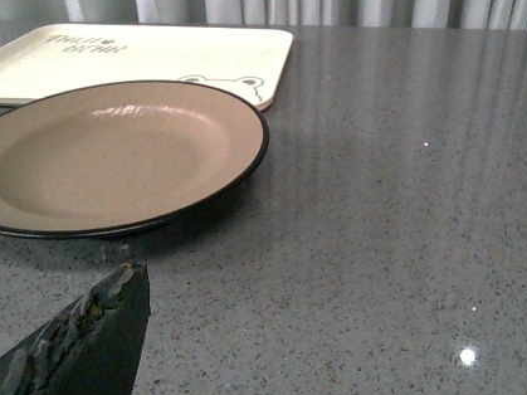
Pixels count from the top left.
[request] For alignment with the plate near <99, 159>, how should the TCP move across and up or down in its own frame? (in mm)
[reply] Left by 167mm and down by 123mm
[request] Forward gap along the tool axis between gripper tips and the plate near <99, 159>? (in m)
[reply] 0.266m
